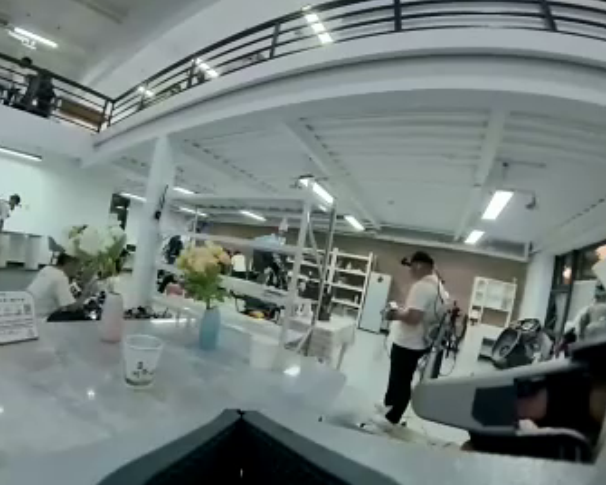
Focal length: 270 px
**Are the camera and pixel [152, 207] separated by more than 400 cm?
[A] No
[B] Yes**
A

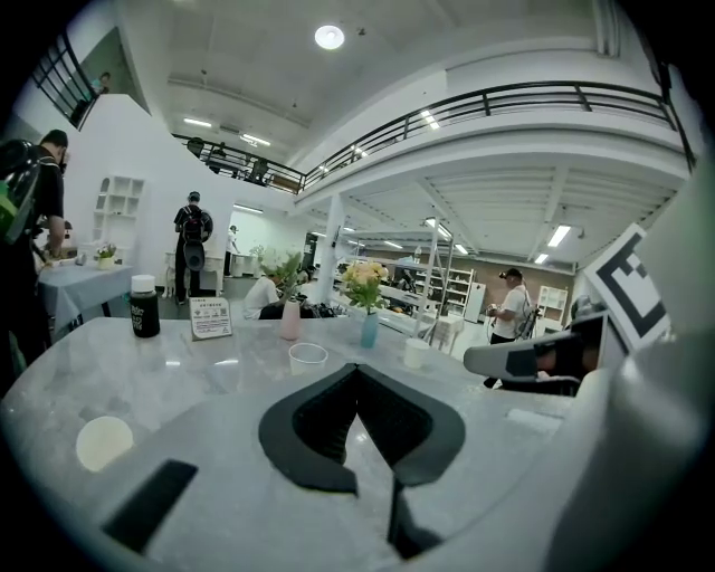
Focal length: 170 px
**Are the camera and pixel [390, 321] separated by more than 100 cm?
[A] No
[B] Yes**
B

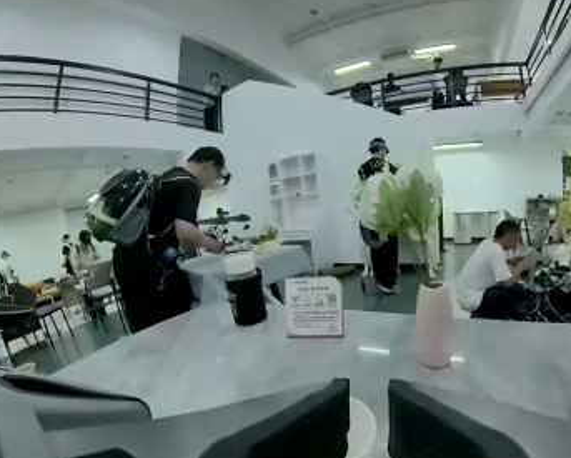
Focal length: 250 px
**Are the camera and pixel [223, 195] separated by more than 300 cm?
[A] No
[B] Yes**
B

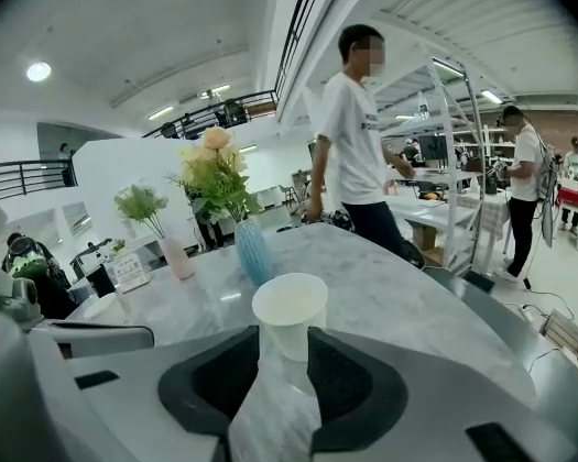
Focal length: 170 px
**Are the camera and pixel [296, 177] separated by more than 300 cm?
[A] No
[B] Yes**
B

